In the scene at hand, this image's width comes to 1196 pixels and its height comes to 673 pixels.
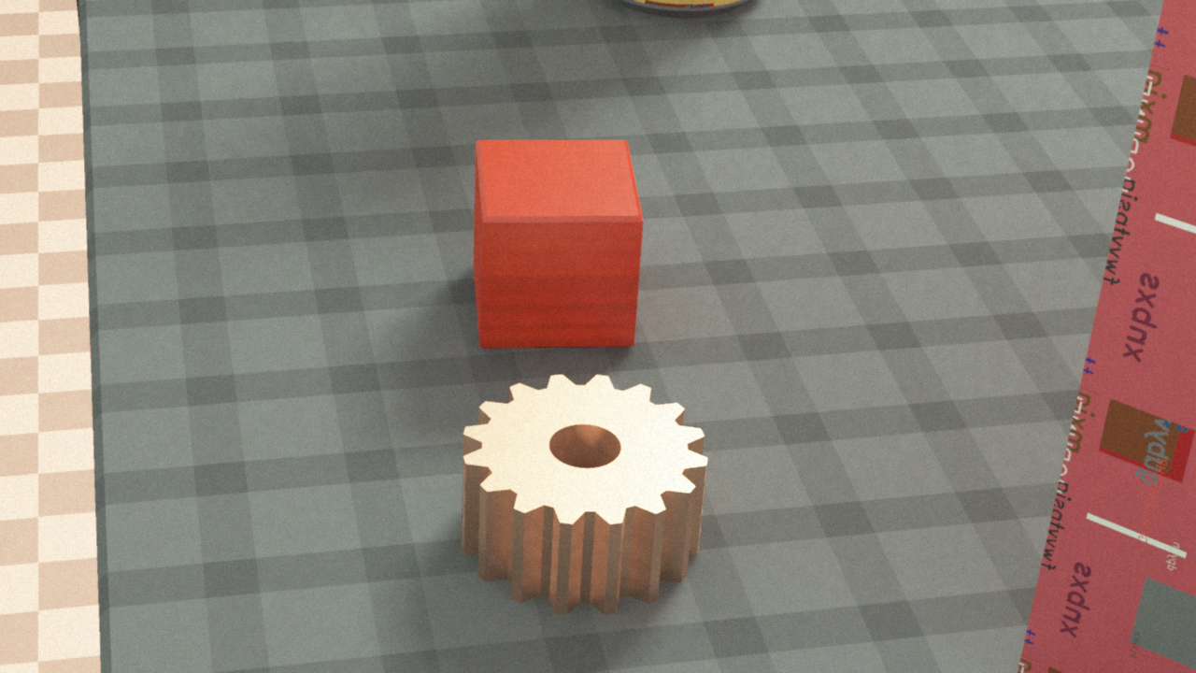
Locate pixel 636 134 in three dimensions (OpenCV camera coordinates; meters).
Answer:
(0.010, -0.050, 0.539)

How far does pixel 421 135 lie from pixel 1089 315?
16.5cm

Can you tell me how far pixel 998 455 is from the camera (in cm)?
44.0

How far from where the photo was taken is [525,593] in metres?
0.395

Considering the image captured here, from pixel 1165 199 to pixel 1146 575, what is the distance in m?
0.069

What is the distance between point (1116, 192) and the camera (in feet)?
1.732

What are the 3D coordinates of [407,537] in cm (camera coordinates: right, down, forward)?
(-3.6, 3.8, 41.0)

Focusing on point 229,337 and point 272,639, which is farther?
point 229,337

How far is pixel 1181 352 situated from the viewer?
1.099 ft

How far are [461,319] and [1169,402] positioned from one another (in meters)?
0.176

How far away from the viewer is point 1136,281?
33.3cm

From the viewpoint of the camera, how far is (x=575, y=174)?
1.503ft

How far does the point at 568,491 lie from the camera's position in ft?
1.279

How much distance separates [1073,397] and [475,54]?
0.192 meters

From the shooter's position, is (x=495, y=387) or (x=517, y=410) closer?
(x=517, y=410)

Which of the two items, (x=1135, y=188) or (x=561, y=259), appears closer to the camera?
(x=1135, y=188)

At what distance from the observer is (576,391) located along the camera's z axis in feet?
1.360
